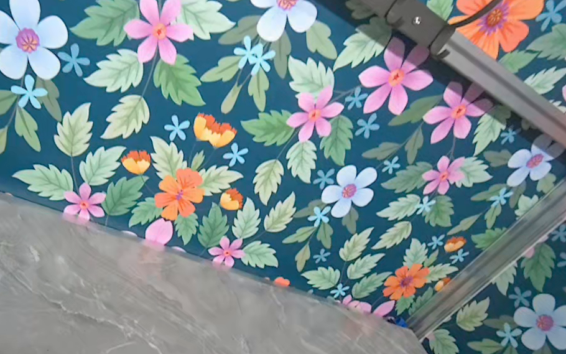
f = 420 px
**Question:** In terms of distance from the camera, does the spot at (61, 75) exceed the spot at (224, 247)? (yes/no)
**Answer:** no

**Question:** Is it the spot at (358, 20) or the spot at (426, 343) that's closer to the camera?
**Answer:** spot at (358, 20)

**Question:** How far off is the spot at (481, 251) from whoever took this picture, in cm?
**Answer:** 89.5

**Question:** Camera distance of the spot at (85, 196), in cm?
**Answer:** 54.2

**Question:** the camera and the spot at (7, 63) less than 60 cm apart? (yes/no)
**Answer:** yes

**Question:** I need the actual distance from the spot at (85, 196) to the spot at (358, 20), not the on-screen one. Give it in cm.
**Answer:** 41.0

